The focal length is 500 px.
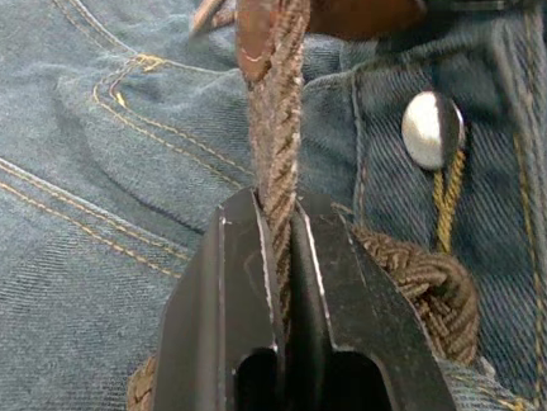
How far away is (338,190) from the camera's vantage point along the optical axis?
0.437ft

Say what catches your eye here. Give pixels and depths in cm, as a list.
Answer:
- braided belt (428, 283): 10.2 cm
- metal button (432, 130): 11.7 cm

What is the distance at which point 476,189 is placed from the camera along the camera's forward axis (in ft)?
0.371

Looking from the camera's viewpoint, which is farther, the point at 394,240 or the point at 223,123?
the point at 223,123

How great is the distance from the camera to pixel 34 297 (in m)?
0.132

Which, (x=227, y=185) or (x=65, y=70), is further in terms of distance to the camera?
(x=65, y=70)

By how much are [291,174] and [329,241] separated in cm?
1.1

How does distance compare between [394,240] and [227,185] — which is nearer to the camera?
[394,240]

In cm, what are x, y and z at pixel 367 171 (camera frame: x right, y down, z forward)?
(2.3, -0.8, 12.6)

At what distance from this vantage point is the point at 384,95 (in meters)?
0.127

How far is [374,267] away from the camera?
0.234 feet

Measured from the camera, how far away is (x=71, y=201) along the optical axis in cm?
15.5

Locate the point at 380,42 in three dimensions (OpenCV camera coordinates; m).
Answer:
(0.028, -0.043, 0.131)

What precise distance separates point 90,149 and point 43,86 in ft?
0.191

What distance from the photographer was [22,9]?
9.58 inches

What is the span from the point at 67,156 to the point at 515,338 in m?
0.145

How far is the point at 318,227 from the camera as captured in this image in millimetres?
74

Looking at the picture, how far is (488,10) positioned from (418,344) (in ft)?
0.255
